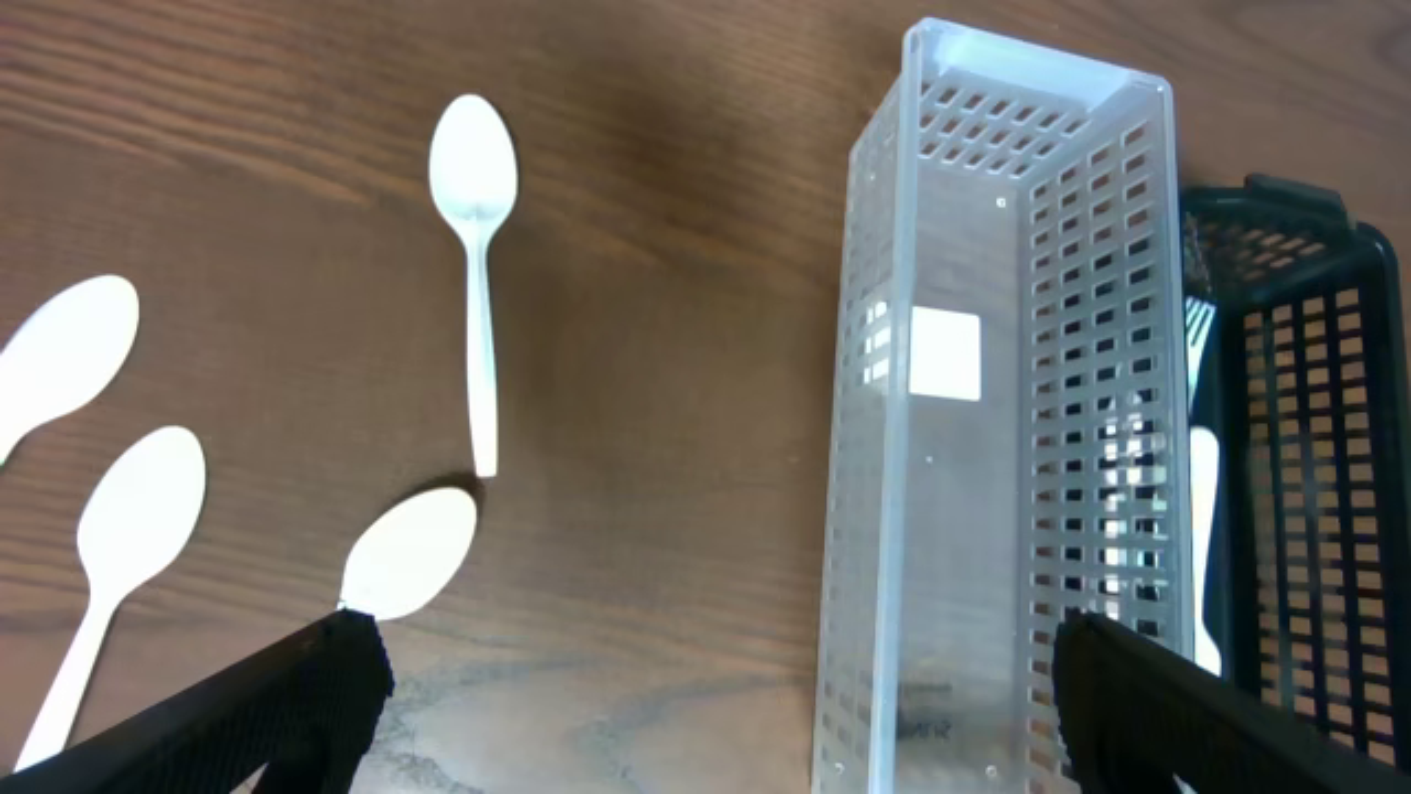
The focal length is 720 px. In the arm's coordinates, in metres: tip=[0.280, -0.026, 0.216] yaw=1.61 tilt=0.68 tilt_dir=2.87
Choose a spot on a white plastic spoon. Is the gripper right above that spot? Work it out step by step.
White plastic spoon: at (67, 351)
Going straight down, the gripper lands at: (581, 569)
Offset right in the picture ≈ -0.205 m
Offset up in the picture ≈ 0.084 m
Picture right, in the arm's axes = (cos(yaw), sin(yaw)) = (cos(1.61), sin(1.61)) = (-0.039, 0.999)
Picture up, in the arm's axes = (-sin(yaw), cos(yaw)) = (-0.999, -0.039)
Move = offset right × picture right + offset up × picture up = -0.205 × (-0.039, 0.999) + 0.084 × (-0.999, -0.039) = (-0.076, -0.208) m
Goal = tip + move = (0.280, -0.026) + (-0.076, -0.208) = (0.204, -0.234) m
Distance to move = √((-0.076)² + (-0.208)²) = 0.221 m
Lined up (within 0.02 m)? 0.221 ≥ 0.02, so no
